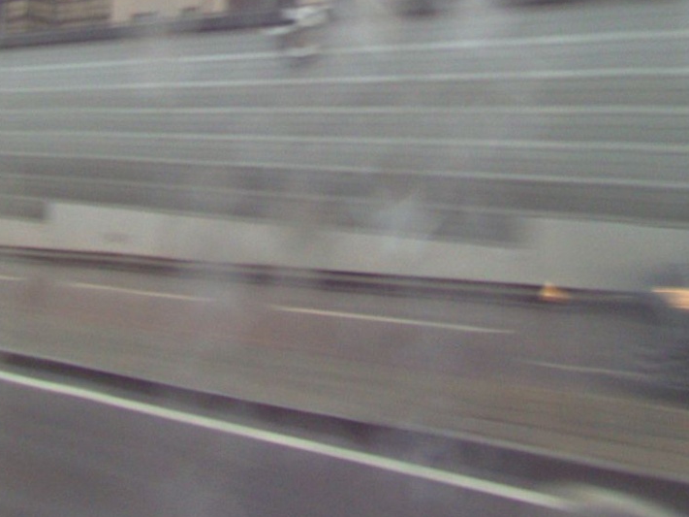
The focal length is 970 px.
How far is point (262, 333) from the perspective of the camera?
17.8 m

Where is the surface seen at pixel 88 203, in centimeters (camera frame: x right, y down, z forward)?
(-564, -118, 2099)

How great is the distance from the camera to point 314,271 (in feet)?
56.3

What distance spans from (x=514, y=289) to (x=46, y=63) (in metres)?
12.8

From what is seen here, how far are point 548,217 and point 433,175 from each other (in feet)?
6.86

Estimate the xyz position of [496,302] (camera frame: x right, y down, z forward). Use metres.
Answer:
(2.19, 0.60, 14.36)

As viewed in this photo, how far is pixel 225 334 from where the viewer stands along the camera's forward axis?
60.1 ft

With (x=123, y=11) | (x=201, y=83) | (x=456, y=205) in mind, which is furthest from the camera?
(x=123, y=11)

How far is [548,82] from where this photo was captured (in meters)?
14.4

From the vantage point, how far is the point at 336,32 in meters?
16.6

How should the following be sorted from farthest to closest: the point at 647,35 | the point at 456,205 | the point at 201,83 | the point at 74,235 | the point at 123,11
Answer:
the point at 123,11
the point at 74,235
the point at 201,83
the point at 456,205
the point at 647,35

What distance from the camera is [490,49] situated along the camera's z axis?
586 inches

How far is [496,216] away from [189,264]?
683cm

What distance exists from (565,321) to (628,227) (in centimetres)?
161

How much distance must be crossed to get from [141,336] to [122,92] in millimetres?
5045

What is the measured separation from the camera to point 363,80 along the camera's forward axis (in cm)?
1637

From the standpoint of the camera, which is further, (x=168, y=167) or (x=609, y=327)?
(x=168, y=167)

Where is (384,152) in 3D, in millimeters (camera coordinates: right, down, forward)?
(663, -1728, 16212)

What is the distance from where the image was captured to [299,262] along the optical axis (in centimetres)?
1738

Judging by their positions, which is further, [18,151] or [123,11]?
[123,11]

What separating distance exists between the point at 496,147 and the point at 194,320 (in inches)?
286

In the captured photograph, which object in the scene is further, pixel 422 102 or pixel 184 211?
pixel 184 211

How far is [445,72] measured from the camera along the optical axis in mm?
15410
